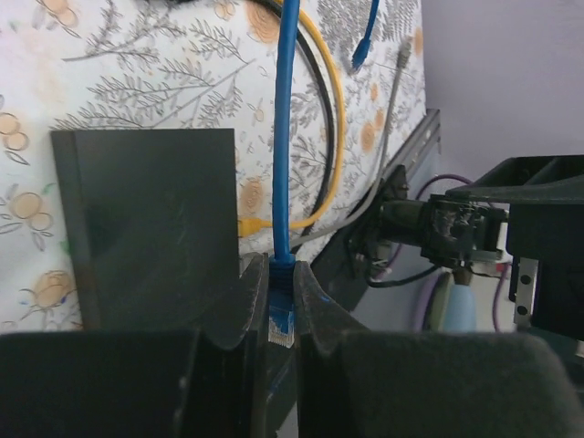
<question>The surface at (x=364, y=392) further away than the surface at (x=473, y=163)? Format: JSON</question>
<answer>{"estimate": false}</answer>
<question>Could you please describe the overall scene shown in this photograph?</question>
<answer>A dark gripper holds the end of a blue cable above a surface with a pale botanical pattern. Other cables in yellow, grey, black and blue lie on the surface beside a flat, dark rectangular object. Beyond the edge of the surface, dark mechanical equipment is visible against a pale background.</answer>
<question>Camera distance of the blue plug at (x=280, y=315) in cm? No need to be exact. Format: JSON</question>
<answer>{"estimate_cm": 15}</answer>
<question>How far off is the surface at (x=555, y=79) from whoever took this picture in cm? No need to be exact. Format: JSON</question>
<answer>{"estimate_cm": 54}</answer>
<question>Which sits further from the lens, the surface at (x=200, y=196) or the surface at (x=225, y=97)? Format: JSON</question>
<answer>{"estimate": "surface at (x=225, y=97)"}</answer>
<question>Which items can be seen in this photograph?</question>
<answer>Several coloured cables, a dark rectangular object, a patterned surface, a dark gripper and some mechanical equipment are in view.</answer>
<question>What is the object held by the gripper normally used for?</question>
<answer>Connecting devices to a network.</answer>
